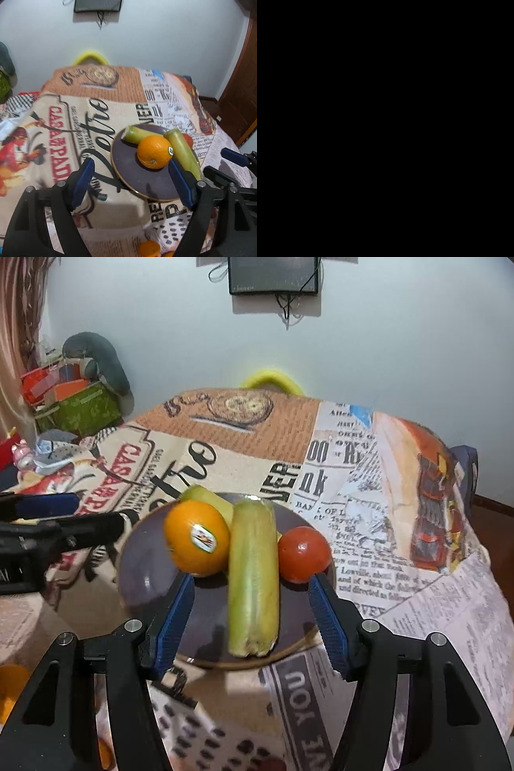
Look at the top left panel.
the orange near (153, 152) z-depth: 194 millimeters
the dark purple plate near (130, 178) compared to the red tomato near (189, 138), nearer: the dark purple plate
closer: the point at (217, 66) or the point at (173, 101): the point at (173, 101)
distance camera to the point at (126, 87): 420 millimeters
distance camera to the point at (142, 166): 223 millimeters
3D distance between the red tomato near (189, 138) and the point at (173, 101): 191 millimeters
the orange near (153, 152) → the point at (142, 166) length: 46 millimeters
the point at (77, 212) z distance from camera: 145 millimeters
